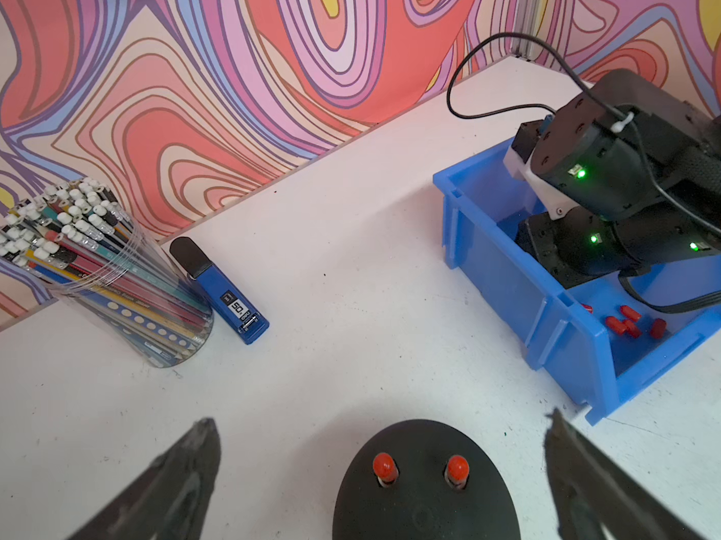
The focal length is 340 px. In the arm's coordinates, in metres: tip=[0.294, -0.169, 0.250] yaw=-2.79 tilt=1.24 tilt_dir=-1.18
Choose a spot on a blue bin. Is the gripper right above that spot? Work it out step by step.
Blue bin: at (549, 313)
Going straight down, the gripper lands at: (401, 515)
Error right in the picture ≈ 0.124 m
Error up in the picture ≈ 0.124 m
Picture right, in the arm's axes = (cos(yaw), sin(yaw)) = (cos(-2.79), sin(-2.79)) = (-0.939, -0.344)
Picture up, in the arm's axes = (-sin(yaw), cos(yaw)) = (0.344, -0.939)
Move = error right * picture right + error up * picture up = 0.124 * (-0.939, -0.344) + 0.124 * (0.344, -0.939) = (-0.074, -0.159) m
New position = tip + move = (0.294, -0.169) + (-0.074, -0.159) = (0.220, -0.328) m
Distance to move = sqrt((-0.074)^2 + (-0.159)^2) = 0.175 m
Lined up (within 0.02 m)? 0.175 >= 0.02, so no
